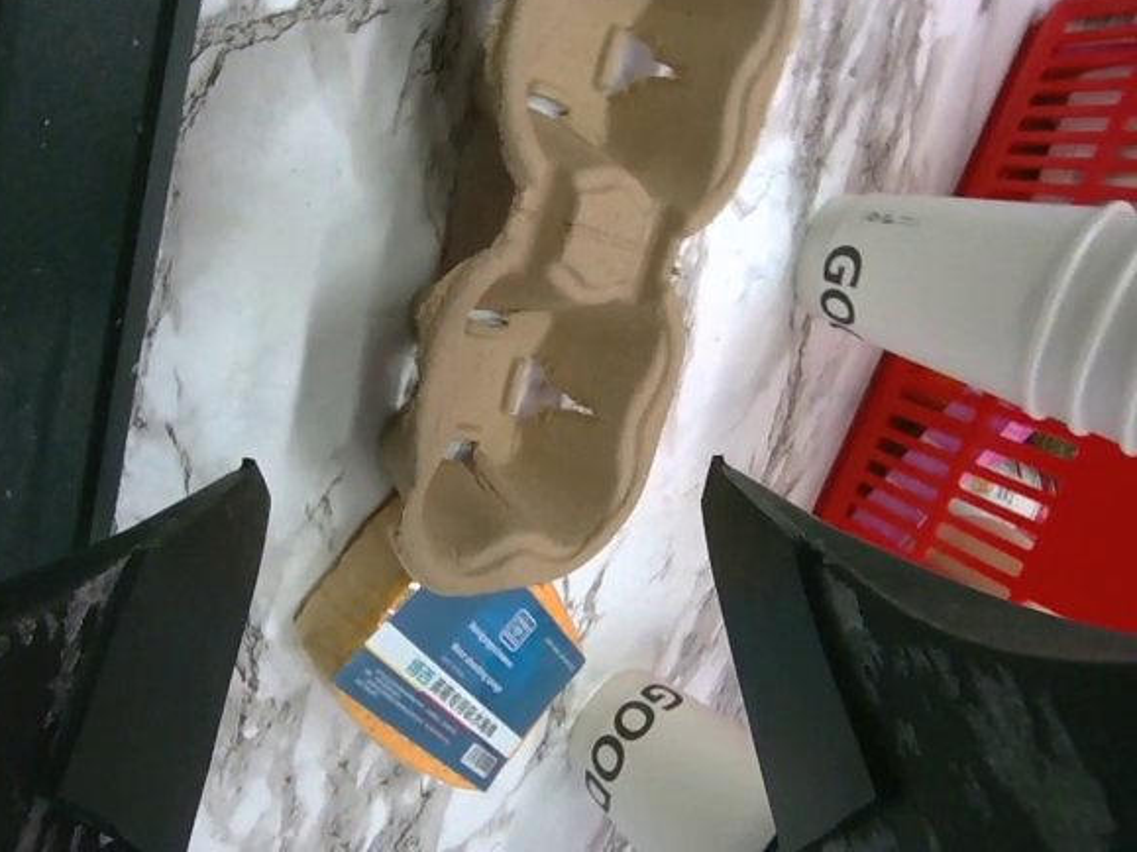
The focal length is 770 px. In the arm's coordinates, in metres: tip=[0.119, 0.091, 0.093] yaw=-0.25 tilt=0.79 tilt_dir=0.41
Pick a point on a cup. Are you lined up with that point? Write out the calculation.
Cup: at (668, 768)
Spot straight below the gripper: (290, 354)
Error right in the picture ≈ 0.124 m
Error up in the picture ≈ -0.211 m
Picture right, in the arm's axes = (cos(yaw), sin(yaw)) = (cos(-0.25), sin(-0.25)) = (0.969, -0.247)
Picture up, in the arm's axes = (-sin(yaw), cos(yaw)) = (0.247, 0.969)
Move = error right × picture right + error up × picture up = 0.124 × (0.969, -0.247) + (-0.211) × (0.247, 0.969) = (0.068, -0.235) m
Goal = tip + move = (0.119, 0.091) + (0.068, -0.235) = (0.187, -0.144) m
Distance to move = √(0.068² + (-0.235)²) = 0.245 m
Lined up (within 0.02 m)? 0.245 ≥ 0.02, so no
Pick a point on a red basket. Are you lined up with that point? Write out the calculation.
Red basket: at (1004, 499)
Spot straight below the gripper: (290, 354)
Error right in the picture ≈ 0.324 m
Error up in the picture ≈ -0.135 m
Picture right, in the arm's axes = (cos(yaw), sin(yaw)) = (cos(-0.25), sin(-0.25)) = (0.969, -0.247)
Picture up, in the arm's axes = (-sin(yaw), cos(yaw)) = (0.247, 0.969)
Move = error right × picture right + error up × picture up = 0.324 × (0.969, -0.247) + (-0.135) × (0.247, 0.969) = (0.281, -0.211) m
Goal = tip + move = (0.119, 0.091) + (0.281, -0.211) = (0.400, -0.120) m
Distance to move = √(0.281² + (-0.211)²) = 0.351 m
Lined up (within 0.02 m)? 0.351 ≥ 0.02, so no
